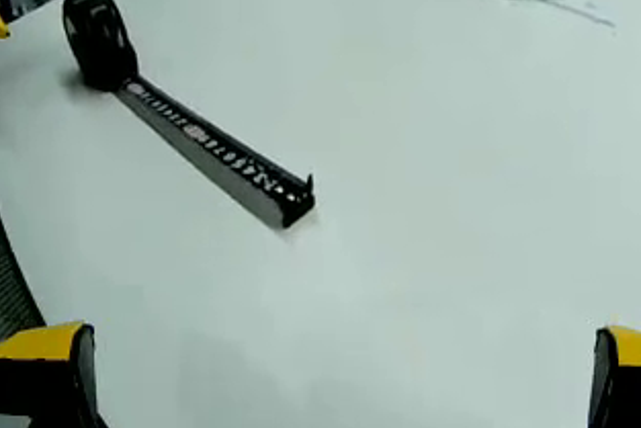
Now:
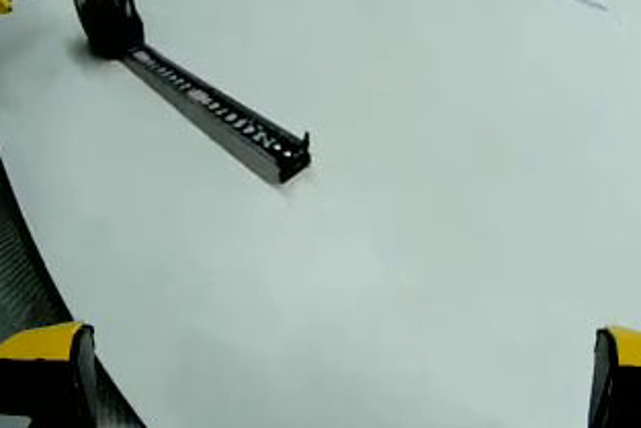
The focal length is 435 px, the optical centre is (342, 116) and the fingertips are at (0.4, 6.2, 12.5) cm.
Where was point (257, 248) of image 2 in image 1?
[260, 298]
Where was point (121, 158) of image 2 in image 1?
[117, 200]
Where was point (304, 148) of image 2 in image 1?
[307, 191]
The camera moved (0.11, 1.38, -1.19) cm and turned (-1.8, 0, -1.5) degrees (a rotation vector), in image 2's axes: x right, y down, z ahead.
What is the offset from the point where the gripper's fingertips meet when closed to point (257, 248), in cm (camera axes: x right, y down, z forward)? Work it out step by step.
Match in image 1: (260, 298)
Lens distortion: too large to triangulate
Depth ≈ 21.1 cm
Right of the camera ≈ -4.3 cm
Down from the camera ≈ 6.7 cm
From the fingertips = (right, down, depth) − fingertips = (-4.3, 6.7, 21.1) − (0.4, 6.2, 12.5) = (-4.7, 0.5, 8.6) cm
Between the fingers? no
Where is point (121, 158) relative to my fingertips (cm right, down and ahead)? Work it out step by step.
Match in image 1: (117, 200)
Lens distortion: too large to triangulate
Depth ≈ 26.0 cm
Right of the camera ≈ -14.6 cm
Down from the camera ≈ 2.8 cm
From the fingertips = (right, down, depth) − fingertips = (-14.6, 2.8, 26.0) − (0.4, 6.2, 12.5) = (-15.0, -3.4, 13.5) cm
Between the fingers? no
